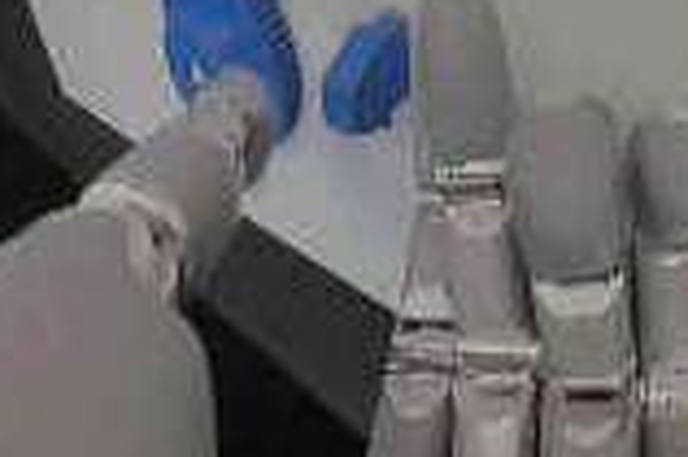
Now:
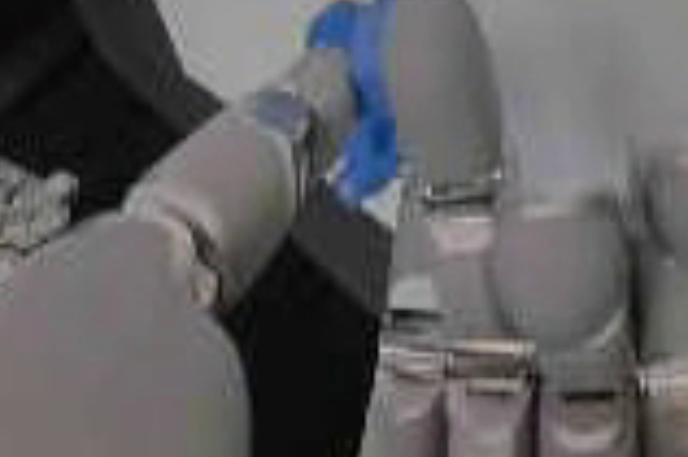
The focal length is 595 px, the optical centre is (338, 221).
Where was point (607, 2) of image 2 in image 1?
out of view
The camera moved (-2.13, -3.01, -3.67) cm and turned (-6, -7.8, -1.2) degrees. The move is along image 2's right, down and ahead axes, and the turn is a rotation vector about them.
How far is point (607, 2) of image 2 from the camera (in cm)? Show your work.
In image 1: out of view, so can't triangulate
Estimated depth ≈ 13.6 cm
